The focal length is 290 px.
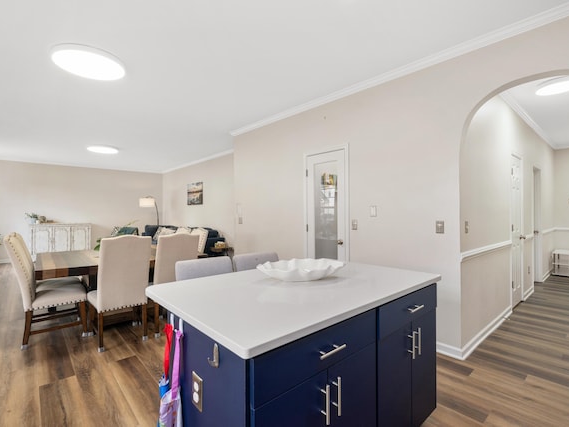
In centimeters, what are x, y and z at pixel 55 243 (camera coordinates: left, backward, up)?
(573, -724, -75)

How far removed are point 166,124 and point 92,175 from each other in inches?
201

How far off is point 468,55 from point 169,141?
15.6 feet

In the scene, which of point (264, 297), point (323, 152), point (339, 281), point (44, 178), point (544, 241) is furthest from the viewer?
point (44, 178)

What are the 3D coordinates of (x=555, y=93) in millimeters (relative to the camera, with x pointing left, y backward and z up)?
(-2971, -3290, 1316)

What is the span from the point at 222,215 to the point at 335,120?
13.3 feet

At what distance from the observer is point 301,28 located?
215 centimetres

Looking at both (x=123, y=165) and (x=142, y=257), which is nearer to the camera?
(x=142, y=257)

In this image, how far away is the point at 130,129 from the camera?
464cm

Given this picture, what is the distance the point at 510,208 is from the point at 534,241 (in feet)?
6.68

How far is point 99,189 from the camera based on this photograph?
816 centimetres

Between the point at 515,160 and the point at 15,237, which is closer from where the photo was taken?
the point at 15,237

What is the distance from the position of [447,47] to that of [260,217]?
294cm

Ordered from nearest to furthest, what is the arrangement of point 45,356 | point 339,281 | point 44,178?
point 339,281 → point 45,356 → point 44,178

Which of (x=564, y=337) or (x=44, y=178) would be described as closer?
(x=564, y=337)

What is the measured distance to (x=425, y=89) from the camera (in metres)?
2.63

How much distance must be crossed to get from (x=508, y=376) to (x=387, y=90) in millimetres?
2612

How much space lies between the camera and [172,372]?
1.29m

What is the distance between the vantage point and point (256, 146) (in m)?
4.43

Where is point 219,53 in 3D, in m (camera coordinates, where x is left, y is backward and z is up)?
(0.55, -2.46, 1.34)

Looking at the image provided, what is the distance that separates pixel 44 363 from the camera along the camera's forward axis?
242cm

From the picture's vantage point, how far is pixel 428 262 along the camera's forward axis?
103 inches

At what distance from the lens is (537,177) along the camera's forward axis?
5.19 m
